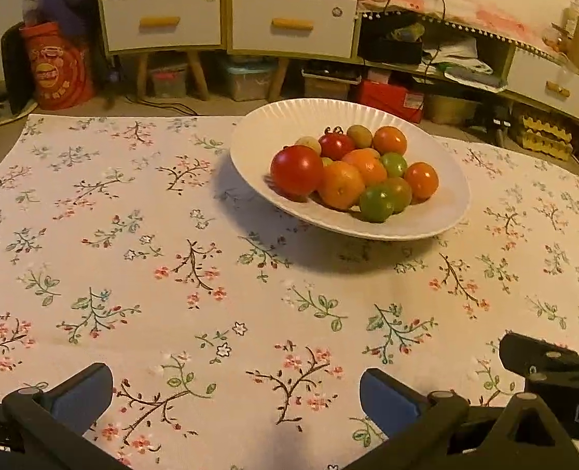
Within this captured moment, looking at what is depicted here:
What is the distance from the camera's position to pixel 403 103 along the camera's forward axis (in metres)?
1.182

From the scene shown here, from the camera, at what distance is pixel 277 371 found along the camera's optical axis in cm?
21.5

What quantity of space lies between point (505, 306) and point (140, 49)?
116.5 cm

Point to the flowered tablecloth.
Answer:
[144, 257]

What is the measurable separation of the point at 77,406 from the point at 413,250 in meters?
0.257

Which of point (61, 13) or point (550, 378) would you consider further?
point (61, 13)

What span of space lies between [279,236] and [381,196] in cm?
8.1

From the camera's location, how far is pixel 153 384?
0.200 metres

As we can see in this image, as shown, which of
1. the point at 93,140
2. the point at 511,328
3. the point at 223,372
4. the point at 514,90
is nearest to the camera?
the point at 223,372

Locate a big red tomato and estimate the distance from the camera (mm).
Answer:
(297, 170), 269 mm

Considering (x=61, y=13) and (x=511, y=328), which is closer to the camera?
(x=511, y=328)

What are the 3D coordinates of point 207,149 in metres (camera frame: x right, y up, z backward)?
(-0.079, 0.085, -0.371)

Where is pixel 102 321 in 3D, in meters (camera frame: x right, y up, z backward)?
(-0.120, -0.054, -0.224)

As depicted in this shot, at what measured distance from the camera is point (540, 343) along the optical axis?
0.139 m

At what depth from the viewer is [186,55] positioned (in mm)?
1107

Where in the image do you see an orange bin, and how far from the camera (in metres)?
(56,65), 1.050 metres

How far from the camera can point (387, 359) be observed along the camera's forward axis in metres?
0.226

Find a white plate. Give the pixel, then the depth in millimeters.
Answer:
[445, 216], 285 millimeters

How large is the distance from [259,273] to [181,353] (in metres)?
0.080

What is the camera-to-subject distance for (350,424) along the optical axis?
196 mm

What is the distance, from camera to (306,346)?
0.231 meters
